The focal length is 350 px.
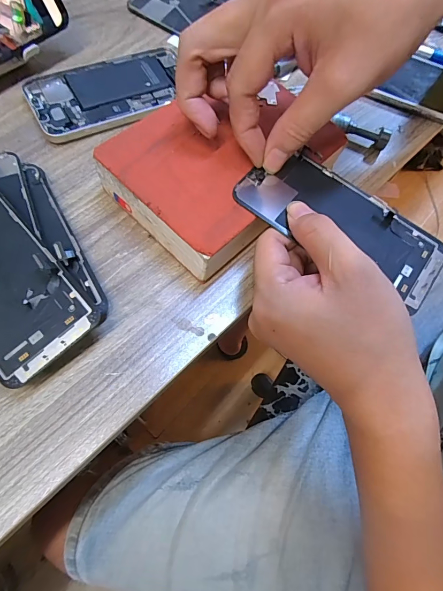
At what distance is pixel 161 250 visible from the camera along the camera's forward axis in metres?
0.265

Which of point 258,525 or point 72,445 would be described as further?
point 258,525

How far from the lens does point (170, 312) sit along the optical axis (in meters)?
0.247

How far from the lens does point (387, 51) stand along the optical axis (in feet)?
0.611

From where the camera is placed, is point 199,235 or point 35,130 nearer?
point 199,235

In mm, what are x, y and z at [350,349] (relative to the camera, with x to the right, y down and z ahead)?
(70, 30, 193)

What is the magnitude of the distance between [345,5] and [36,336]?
0.240 metres

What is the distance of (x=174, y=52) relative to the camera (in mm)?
348

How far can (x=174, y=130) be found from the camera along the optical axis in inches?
10.18

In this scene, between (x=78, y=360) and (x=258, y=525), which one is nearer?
(x=78, y=360)

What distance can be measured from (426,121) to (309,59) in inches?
8.76

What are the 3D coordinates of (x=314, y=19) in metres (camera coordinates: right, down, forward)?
(0.046, -0.137, 0.180)

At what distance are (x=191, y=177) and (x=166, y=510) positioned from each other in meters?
0.311

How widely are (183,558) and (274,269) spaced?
0.952ft

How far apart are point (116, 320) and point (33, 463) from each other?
9.6 centimetres

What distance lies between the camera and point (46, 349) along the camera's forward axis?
205mm

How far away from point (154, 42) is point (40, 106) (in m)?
0.139

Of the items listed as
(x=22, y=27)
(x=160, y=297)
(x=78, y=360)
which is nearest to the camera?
(x=78, y=360)

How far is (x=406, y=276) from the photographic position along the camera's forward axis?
9.19 inches

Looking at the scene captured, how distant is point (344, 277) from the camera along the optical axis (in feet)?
0.641

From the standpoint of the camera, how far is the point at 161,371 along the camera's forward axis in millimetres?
230

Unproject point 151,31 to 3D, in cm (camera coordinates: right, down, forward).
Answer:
(-7.2, -26.6, 36.1)

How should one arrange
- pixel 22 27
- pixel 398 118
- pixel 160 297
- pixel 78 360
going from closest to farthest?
1. pixel 78 360
2. pixel 160 297
3. pixel 22 27
4. pixel 398 118
